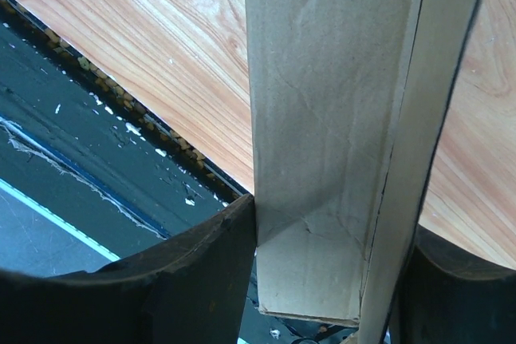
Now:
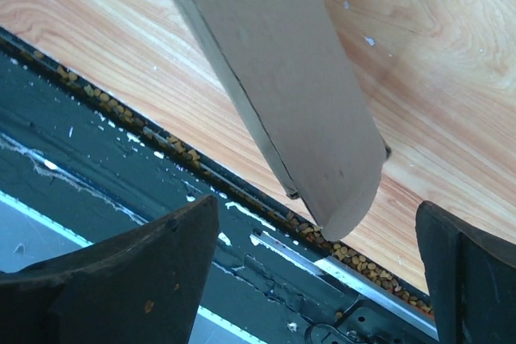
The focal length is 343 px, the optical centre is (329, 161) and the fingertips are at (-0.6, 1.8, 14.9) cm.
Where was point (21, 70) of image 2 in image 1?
[1, 28]
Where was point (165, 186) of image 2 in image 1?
[162, 184]
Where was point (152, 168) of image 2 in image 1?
[151, 164]
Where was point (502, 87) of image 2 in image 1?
out of view
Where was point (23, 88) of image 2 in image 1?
[1, 48]
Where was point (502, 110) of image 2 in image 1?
out of view
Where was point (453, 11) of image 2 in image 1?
out of view
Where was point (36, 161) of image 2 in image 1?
[12, 133]
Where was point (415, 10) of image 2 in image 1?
[487, 66]
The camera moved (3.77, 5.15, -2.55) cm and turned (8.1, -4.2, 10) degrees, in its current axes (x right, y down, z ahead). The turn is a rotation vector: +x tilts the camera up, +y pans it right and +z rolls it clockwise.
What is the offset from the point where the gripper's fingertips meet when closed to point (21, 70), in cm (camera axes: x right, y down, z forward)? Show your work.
Same point in image 1: (1, 28)
Lens distortion: small
Without the rotation = (1, 28) rotated by (-8.1, 4.2, -10) degrees = (43, 138)
Disparity in y = 138 - 70 = 68 px
Pixels from centre = 138 - 161 = -23 px
Depth = (focal length × move down - pixels from centre × move ahead) / disparity = (343 × 5.15 - (-23) × (-2.55)) / 68 = (1766.45 - 58.65) / 68 = 1707.8 / 68 = 25.1 cm
Right of the camera ≈ -22.8 cm
Down from the camera ≈ -6.7 cm
From the fingertips = (right, down, depth) - fingertips = (-22.8, -6.7, 25.1) - (-0.6, 1.8, 14.9) = (-22.2, -8.5, 10.2) cm
Is that point where the fingertips would close? no
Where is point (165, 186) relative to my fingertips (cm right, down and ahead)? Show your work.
Same point in image 1: (162, 184)
Lens distortion: small
Without the rotation = (162, 184) rotated by (-8.1, 4.2, -10) degrees = (199, 258)
Disparity in y = 258 - 186 = 72 px
Pixels from centre = 258 - 161 = 97 px
Depth = (focal length × move down - pixels from centre × move ahead) / disparity = (343 × 5.15 - 97 × (-2.55)) / 72 = (1766.45 - (-247.35)) / 72 = 2013.8 / 72 = 28.0 cm
Right of the camera ≈ -13.6 cm
Down from the camera ≈ 2.0 cm
From the fingertips = (right, down, depth) - fingertips = (-13.6, 2.0, 28.0) - (-0.6, 1.8, 14.9) = (-13.0, 0.2, 13.1) cm
Is that point where the fingertips would close? no
